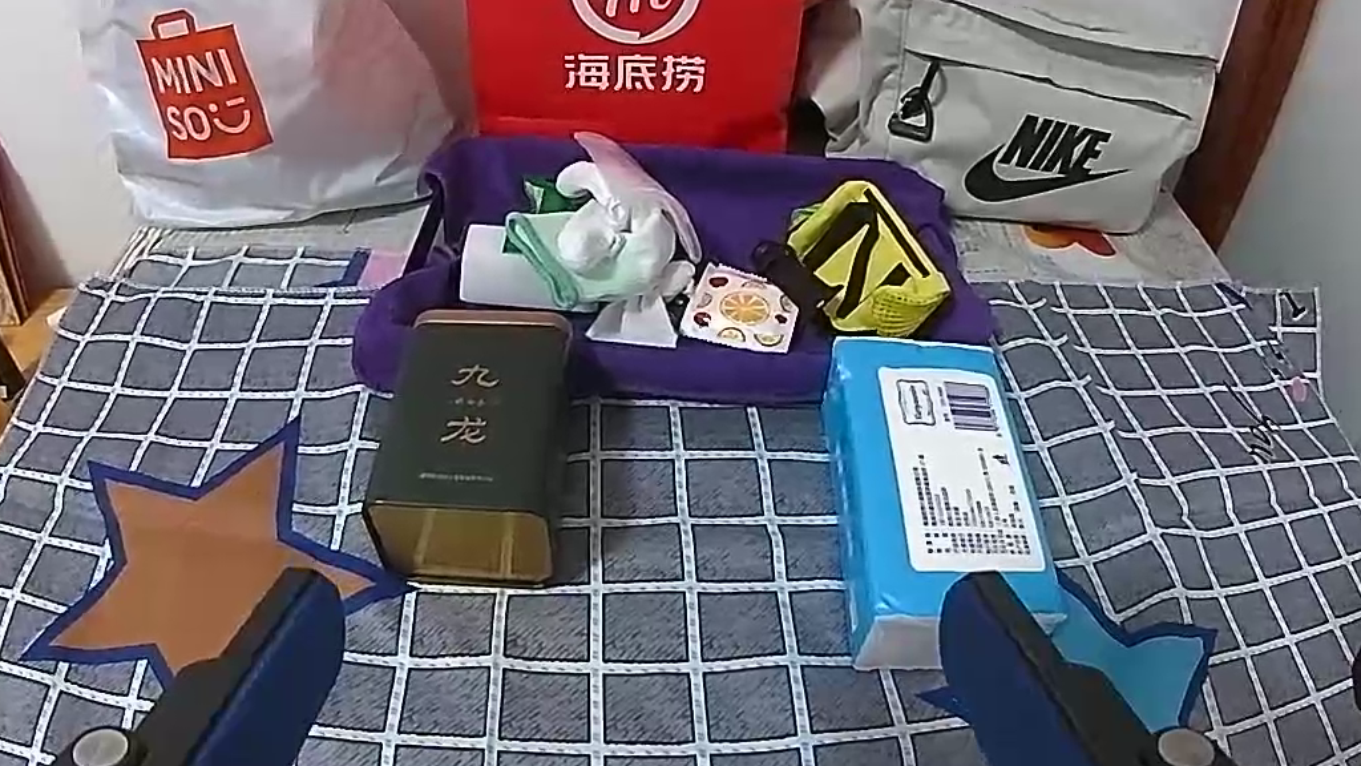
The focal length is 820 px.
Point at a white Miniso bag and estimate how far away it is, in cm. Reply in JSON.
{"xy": [218, 7], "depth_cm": 39.9}
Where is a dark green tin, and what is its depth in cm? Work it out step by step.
Pixel: (477, 446)
Edge pixels: (380, 437), (565, 452)
Apparent size = sqrt((565 - 380)**2 + (452 - 437)**2) = 186 px
Physical size ~ 8.1 cm
Depth = focal length * physical size / apparent size = 820 * 8.1 / 186 = 35.7 cm
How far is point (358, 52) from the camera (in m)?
0.470
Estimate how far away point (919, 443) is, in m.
0.355
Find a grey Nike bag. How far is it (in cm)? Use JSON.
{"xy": [1029, 113], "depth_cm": 53.1}
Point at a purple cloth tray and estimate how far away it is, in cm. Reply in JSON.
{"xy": [723, 373], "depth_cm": 42.5}
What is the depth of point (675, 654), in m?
0.341
